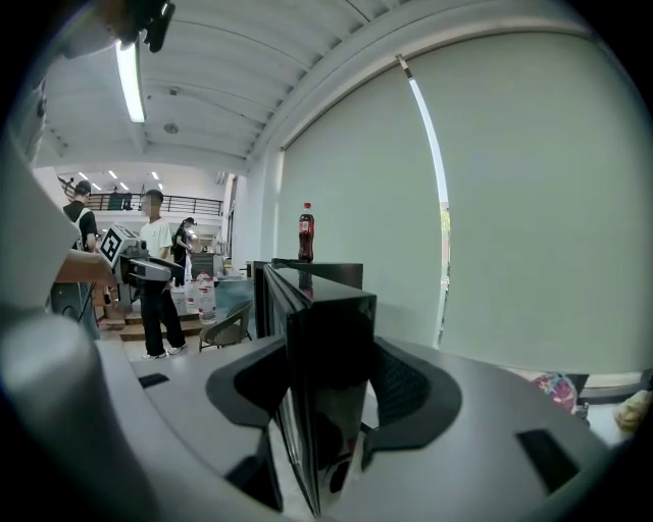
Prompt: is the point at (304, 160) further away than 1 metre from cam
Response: yes

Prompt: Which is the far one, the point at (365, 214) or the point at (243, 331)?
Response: point at (243, 331)

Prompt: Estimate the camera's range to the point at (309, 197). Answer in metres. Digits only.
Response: 1.37

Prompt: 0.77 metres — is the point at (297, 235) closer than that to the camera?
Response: no

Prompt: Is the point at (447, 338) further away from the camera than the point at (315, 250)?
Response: no

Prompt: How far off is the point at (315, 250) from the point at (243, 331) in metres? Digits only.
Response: 0.96

